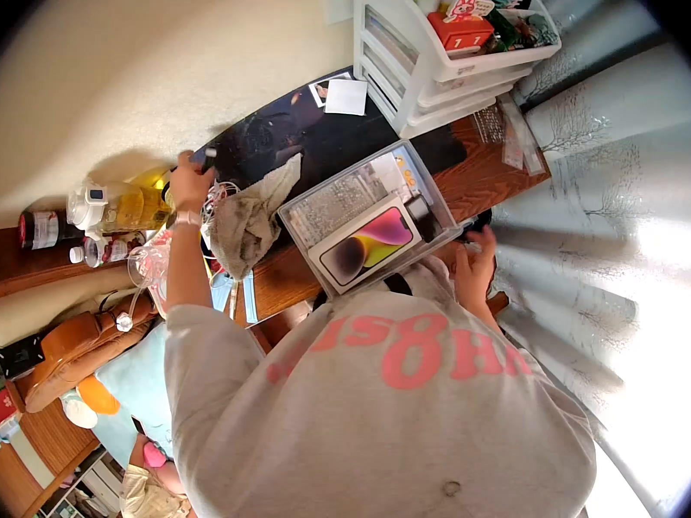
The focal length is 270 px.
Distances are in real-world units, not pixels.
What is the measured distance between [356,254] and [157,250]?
1.376 feet

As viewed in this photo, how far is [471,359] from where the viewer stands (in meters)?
0.22

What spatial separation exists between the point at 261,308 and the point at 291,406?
0.35 m

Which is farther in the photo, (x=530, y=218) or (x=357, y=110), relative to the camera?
(x=530, y=218)

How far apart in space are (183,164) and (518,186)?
0.67 meters

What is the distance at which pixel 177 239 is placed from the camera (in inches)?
13.56

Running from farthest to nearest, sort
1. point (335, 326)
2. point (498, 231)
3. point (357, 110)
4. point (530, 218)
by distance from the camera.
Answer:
1. point (498, 231)
2. point (530, 218)
3. point (357, 110)
4. point (335, 326)

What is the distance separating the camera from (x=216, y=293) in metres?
0.52

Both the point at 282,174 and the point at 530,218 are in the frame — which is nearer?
the point at 282,174

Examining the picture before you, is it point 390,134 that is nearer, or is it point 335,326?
point 335,326

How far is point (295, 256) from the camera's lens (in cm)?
51.3

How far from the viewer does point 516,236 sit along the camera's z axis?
0.99 metres

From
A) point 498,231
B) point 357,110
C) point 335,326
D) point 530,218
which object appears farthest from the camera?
point 498,231

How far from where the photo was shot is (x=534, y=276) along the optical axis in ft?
3.02

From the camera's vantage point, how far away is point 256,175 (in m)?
0.49

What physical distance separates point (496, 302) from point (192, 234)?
1.41 metres

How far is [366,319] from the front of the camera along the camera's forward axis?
289 millimetres

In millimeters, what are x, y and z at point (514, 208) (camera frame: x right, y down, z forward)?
(689, -217, 906)

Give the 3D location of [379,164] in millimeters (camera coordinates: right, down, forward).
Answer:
(59, -167, 440)

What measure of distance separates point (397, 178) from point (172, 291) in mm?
411

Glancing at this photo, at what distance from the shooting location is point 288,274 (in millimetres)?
518

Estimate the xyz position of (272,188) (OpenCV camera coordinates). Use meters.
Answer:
(-0.139, -0.137, 0.485)

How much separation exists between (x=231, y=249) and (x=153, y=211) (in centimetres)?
23.0
